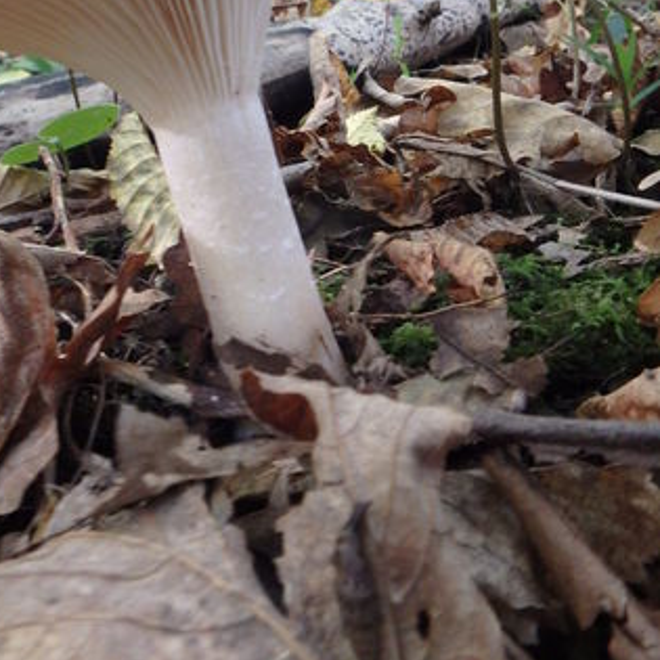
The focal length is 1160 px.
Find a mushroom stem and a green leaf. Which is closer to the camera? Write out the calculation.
Mushroom stem: at (246, 237), depth ≈ 22.8 cm
Green leaf: at (66, 133), depth ≈ 28.7 cm
Depths: 22.8 < 28.7
Closer: mushroom stem
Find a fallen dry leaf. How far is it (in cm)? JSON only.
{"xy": [126, 640], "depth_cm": 16.3}
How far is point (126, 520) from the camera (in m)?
0.183
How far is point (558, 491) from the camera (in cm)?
18.3
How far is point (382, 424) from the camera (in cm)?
17.9
